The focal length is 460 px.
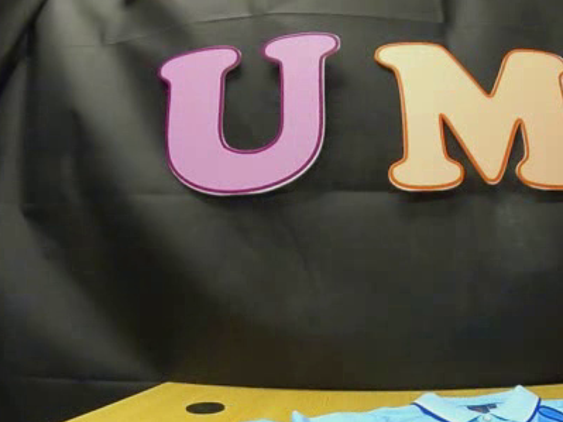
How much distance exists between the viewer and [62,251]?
2.272ft

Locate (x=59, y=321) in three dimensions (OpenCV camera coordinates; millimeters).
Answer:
(-374, 191, 671)

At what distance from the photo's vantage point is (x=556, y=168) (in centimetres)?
57.5

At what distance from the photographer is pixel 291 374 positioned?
0.626m

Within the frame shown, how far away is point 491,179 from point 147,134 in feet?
1.740

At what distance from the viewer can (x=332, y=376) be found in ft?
2.002

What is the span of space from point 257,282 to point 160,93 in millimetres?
393

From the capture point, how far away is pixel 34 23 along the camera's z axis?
2.720 feet

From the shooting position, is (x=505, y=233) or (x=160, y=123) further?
(x=160, y=123)

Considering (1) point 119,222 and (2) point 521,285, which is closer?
(2) point 521,285

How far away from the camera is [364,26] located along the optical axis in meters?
0.685

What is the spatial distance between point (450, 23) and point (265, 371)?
2.321 feet

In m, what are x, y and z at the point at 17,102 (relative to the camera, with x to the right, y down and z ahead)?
(-0.516, -0.267, 0.764)

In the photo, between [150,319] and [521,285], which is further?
[150,319]

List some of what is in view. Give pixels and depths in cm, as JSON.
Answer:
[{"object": "black cloth wall", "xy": [336, 268], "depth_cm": 62.0}]

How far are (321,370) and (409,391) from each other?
0.135 metres

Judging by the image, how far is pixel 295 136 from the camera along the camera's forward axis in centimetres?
65.4

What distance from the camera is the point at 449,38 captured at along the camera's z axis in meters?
0.656
